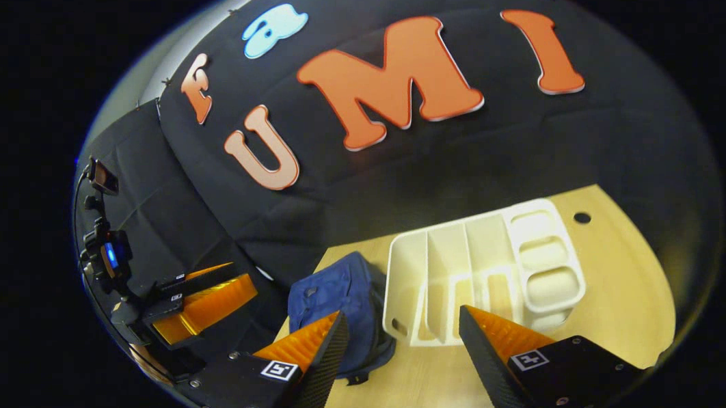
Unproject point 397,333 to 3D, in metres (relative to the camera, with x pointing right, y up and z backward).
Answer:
(0.065, -0.311, -0.388)

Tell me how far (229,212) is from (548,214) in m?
1.022

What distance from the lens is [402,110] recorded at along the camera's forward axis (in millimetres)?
459

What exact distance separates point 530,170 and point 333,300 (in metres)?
0.672

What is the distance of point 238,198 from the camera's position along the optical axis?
2.428ft

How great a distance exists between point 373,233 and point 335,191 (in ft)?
0.700

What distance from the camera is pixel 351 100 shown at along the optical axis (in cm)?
46.5

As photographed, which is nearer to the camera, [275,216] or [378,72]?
[378,72]

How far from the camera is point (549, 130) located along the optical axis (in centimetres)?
38.4

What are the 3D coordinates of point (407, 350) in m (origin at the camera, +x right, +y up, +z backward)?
(0.090, -0.372, -0.384)

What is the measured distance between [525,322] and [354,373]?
40.0 cm

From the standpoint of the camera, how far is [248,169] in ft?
2.159

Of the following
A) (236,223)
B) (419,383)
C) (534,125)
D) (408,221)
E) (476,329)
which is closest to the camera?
(476,329)

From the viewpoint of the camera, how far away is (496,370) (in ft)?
0.177

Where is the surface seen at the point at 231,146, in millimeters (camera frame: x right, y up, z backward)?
(-441, 221, -612)

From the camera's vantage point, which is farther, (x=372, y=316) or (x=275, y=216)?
(x=275, y=216)

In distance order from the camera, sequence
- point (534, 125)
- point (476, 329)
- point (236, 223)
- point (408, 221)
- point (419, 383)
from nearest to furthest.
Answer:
point (476, 329), point (419, 383), point (534, 125), point (408, 221), point (236, 223)

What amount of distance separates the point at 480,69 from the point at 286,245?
934mm

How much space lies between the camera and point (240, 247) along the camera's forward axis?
874mm

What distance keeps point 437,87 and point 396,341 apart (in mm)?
675

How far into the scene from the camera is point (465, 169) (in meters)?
0.519

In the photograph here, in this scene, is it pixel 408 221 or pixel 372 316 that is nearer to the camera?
pixel 372 316

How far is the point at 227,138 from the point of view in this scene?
23.40 inches
